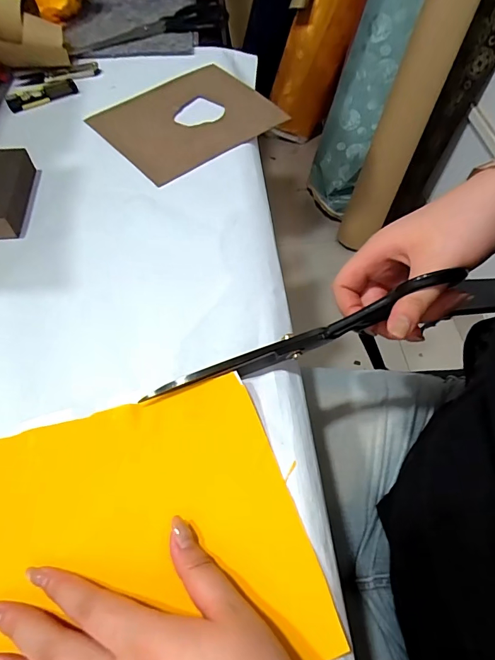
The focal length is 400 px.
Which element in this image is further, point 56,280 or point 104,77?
point 104,77

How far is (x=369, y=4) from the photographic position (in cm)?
106.9

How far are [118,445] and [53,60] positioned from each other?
0.499m

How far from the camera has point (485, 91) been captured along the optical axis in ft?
3.543

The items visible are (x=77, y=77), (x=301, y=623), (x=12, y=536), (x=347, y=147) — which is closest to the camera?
(x=301, y=623)

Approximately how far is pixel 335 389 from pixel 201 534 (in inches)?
9.64

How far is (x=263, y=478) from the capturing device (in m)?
0.268

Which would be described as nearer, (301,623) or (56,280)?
(301,623)

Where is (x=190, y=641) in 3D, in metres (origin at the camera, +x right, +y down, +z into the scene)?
(-0.028, 0.152, 0.181)

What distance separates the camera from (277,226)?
1.635 metres

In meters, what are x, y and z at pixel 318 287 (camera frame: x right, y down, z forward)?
(0.226, -0.129, 1.284)

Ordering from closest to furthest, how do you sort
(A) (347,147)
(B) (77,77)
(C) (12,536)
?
(C) (12,536) < (B) (77,77) < (A) (347,147)

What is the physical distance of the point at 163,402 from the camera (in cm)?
29.0

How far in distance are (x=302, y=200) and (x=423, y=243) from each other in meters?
1.384

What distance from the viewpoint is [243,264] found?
1.229 ft

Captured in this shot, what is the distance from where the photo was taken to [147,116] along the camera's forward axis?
48.5 cm

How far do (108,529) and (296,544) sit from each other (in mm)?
123

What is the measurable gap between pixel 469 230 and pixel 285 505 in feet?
0.730

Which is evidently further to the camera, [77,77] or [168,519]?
[77,77]

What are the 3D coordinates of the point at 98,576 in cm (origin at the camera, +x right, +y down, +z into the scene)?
(-9.2, 15.2, 23.1)

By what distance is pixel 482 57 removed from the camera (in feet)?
3.379

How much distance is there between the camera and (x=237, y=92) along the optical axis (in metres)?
0.513

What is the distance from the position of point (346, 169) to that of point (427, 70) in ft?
1.021
